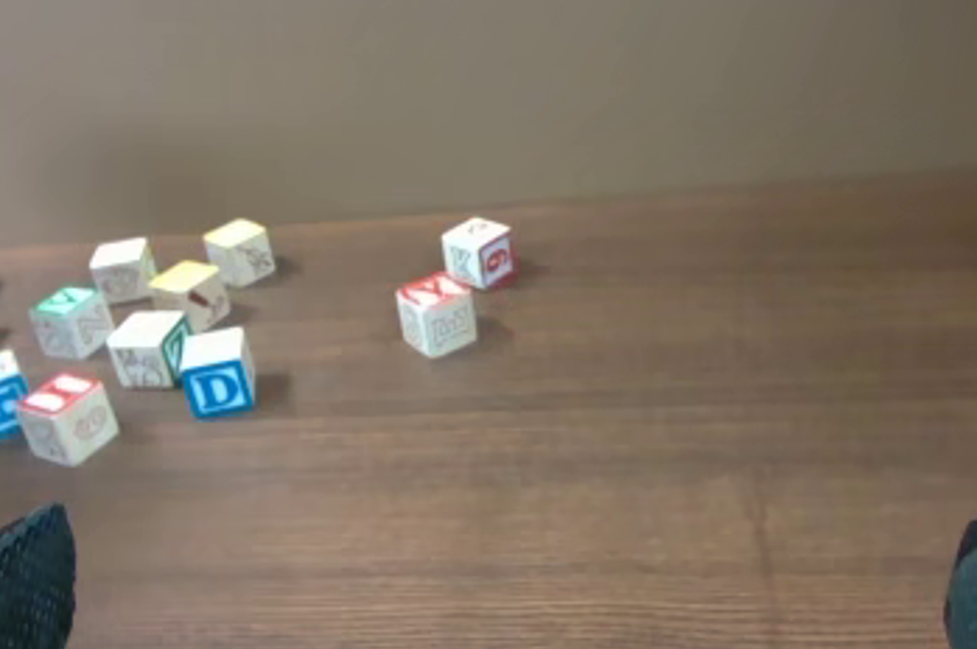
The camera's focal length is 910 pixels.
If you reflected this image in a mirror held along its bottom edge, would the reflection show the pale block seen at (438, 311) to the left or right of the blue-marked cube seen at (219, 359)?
Right
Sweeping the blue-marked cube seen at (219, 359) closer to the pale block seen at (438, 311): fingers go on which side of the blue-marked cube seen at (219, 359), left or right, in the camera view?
Left
